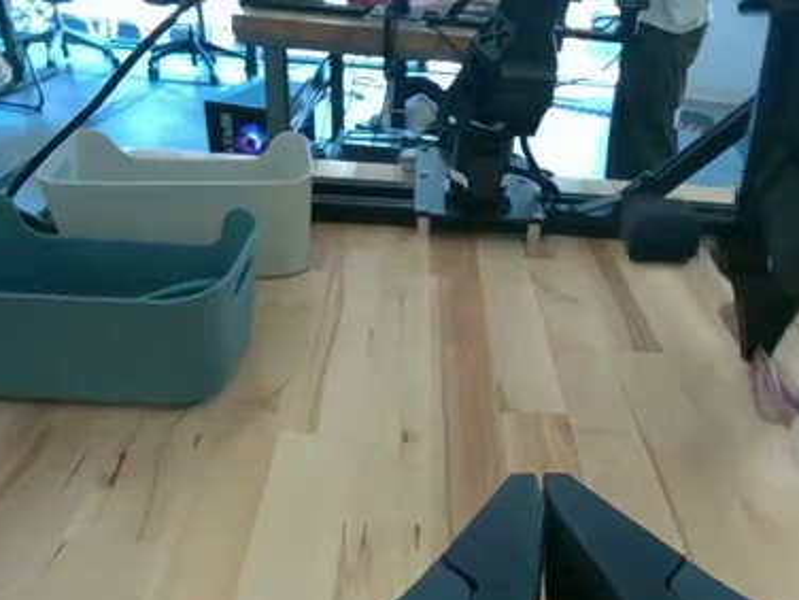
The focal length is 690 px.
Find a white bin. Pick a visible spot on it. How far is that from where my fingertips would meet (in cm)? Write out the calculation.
Where the fingertips would meet: pixel (544, 510), depth ~ 11.0 cm
White bin: pixel (124, 194), depth ~ 48.3 cm
Ahead = object depth - fingertip depth = 48.3 - 11.0 = 37.3 cm
Right of the fingertips ~ -26.2 cm
Down from the fingertips ~ -15.7 cm
Distance = sqrt(ahead**2 + right**2 + down**2) = sqrt(37.3**2 + (-26.2)**2 + (-15.7)**2) = 48.2 cm
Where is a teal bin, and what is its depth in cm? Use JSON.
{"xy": [35, 315], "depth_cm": 36.0}
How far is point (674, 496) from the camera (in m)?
0.394
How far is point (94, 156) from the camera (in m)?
0.564
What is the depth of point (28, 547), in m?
0.325
